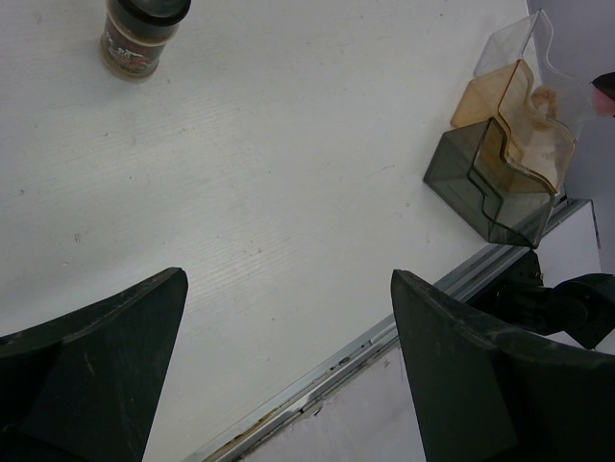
> From where the camera stands, is the point at (x=53, y=238) or the dark brown black-capped jar seen at (x=139, y=33) closer?
the dark brown black-capped jar seen at (x=139, y=33)
> Identify the one closer to the camera: the point at (x=421, y=318) or the point at (x=396, y=390).
the point at (x=421, y=318)
> I need to know which is nearer the camera, the point at (x=601, y=224) or the point at (x=407, y=181).
the point at (x=407, y=181)
> Need the closer of the point at (x=97, y=395) and the point at (x=459, y=100) to the camera.
the point at (x=97, y=395)
> Find the real distance, not the image one, between the point at (x=396, y=390) and the dark brown black-capped jar seen at (x=139, y=33). Roughly is fine.
42 cm
> Report the point-to-point distance between the point at (x=421, y=318) and the point at (x=601, y=224). Roughly is fine.
73 cm
